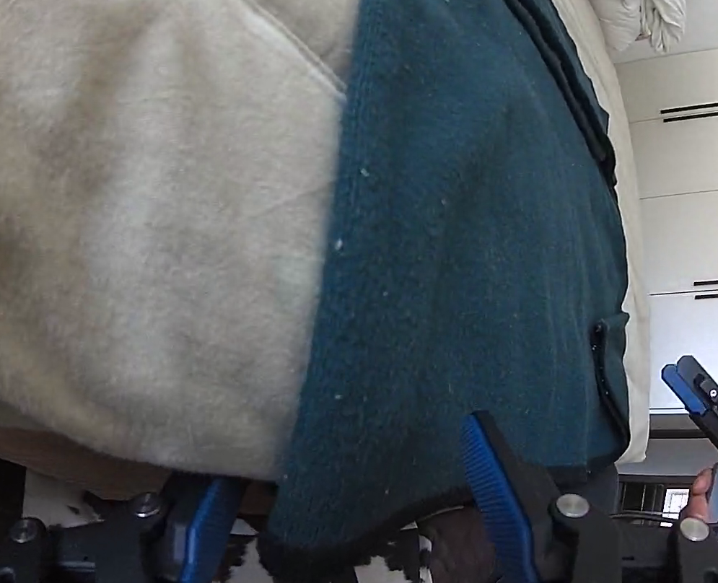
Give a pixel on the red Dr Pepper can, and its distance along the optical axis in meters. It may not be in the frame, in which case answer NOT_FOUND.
NOT_FOUND
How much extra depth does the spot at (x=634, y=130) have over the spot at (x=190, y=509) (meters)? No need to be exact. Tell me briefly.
Looks like 1.81 m.
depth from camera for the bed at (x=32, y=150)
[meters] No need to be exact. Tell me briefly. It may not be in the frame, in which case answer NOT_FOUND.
Somewhere near 0.05 m.
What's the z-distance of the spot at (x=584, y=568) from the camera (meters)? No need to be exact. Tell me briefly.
About 0.05 m.
